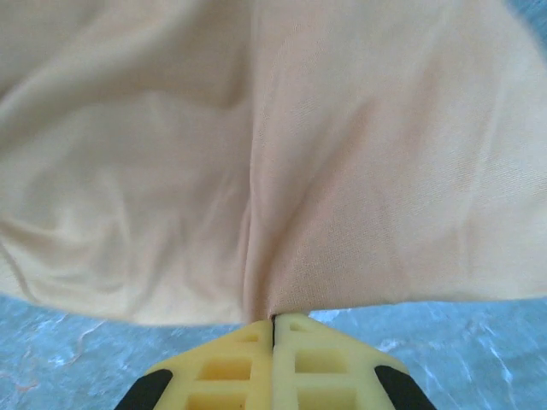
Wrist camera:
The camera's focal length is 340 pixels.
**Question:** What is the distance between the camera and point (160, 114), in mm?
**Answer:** 127

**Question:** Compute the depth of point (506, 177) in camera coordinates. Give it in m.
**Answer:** 0.113

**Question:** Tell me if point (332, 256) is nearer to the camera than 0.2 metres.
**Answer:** yes

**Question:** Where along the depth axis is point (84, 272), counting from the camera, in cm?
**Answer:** 14.3

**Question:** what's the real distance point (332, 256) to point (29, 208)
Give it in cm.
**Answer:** 12.6

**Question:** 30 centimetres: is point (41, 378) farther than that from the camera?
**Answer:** no

